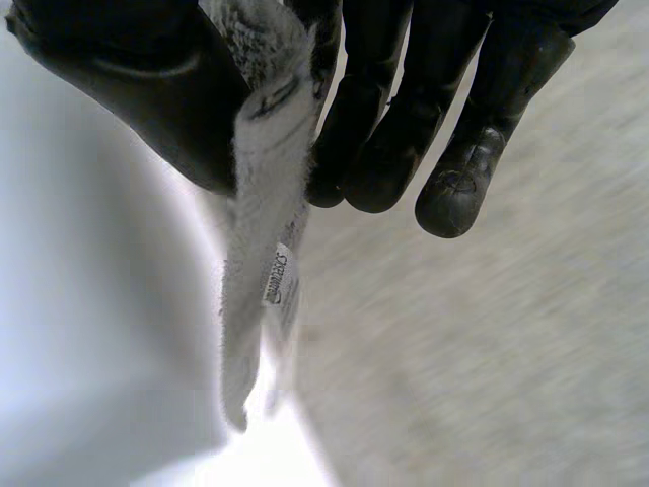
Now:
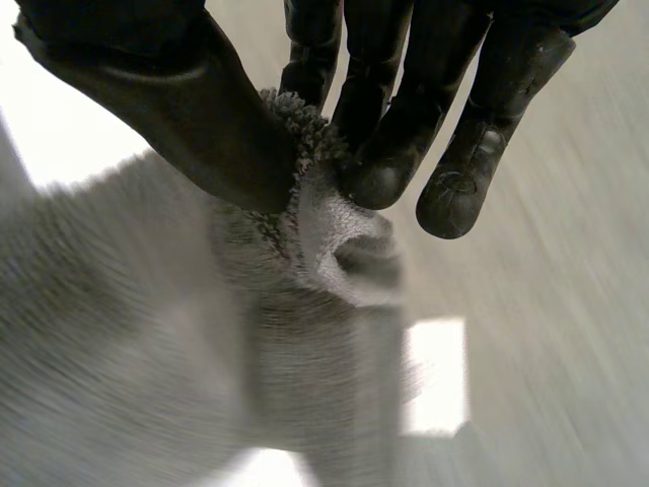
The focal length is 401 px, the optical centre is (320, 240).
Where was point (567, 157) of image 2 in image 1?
[556, 325]
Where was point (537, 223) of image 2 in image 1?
[541, 396]
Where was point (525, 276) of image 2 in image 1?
[540, 459]
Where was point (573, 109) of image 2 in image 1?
[551, 276]
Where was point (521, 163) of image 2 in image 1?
[511, 332]
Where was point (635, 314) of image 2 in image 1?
out of view
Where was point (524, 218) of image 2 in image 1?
[525, 391]
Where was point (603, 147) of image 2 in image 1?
[592, 314]
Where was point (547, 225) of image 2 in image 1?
[551, 399]
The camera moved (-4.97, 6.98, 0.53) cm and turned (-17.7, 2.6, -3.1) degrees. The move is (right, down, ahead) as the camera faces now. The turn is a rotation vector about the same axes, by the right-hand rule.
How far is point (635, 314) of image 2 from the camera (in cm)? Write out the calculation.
Match in image 1: out of view, so can't triangulate
Depth by eye: about 51.3 cm
